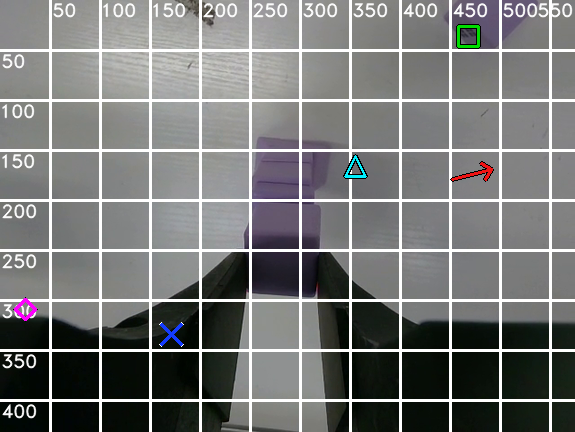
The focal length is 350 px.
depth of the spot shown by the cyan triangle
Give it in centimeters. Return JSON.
{"answer_cm": 25.9}
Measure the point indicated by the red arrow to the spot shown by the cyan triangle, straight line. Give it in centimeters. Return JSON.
{"answer_cm": 10.0}
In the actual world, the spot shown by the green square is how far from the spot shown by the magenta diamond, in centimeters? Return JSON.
{"answer_cm": 41.8}
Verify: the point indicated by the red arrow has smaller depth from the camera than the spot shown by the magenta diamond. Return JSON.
{"answer": true}
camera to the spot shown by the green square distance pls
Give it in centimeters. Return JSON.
{"answer_cm": 21.1}
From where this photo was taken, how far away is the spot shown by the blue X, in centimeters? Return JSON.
{"answer_cm": 6.3}
